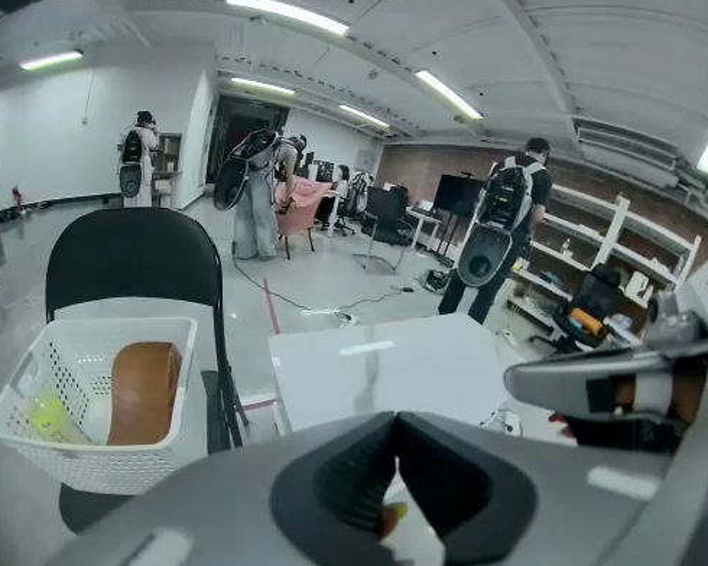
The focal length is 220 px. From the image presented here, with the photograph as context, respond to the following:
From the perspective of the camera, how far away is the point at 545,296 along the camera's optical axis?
8.315 feet

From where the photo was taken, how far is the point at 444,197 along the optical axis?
394.9 centimetres

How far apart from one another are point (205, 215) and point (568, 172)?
579.3cm

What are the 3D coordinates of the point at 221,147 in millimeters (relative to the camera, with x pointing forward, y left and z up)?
(4994, 3531, 3525)

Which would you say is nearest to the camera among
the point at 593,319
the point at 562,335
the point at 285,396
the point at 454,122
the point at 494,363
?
the point at 285,396

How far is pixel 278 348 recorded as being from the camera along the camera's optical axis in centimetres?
59.4

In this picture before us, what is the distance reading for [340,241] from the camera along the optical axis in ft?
11.541

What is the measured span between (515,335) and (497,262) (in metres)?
1.216

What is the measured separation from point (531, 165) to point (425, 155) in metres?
4.598

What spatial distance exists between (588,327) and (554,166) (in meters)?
2.710

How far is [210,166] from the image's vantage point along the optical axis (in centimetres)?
504.9

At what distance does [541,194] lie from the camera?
1.076 meters

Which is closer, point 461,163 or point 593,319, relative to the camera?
point 593,319

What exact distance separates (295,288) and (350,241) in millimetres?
2041

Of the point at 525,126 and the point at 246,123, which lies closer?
the point at 525,126

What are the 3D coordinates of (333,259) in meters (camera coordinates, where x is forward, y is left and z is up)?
(2.687, 0.258, 0.293)

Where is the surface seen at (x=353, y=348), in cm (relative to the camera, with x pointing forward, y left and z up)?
(66.5, 0.6, -20.6)

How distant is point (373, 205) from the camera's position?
2.640 meters

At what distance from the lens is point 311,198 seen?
8.152 ft

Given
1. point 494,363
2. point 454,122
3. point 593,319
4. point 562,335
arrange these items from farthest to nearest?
point 454,122 → point 562,335 → point 593,319 → point 494,363

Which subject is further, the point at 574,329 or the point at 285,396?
the point at 574,329

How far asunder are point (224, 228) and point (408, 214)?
3.640 meters

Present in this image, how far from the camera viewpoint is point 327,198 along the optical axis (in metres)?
3.796
